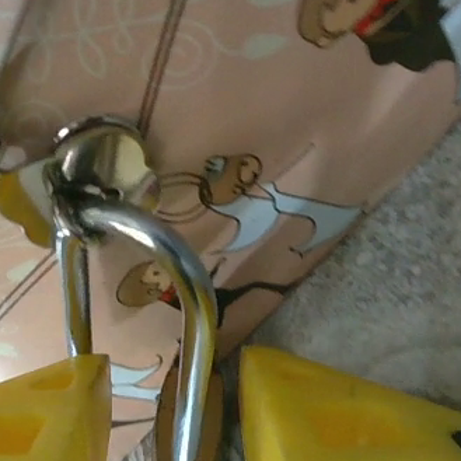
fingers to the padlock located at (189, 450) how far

The padlock located at (189, 450) is located 0.7 in from the end effector's fingertips.

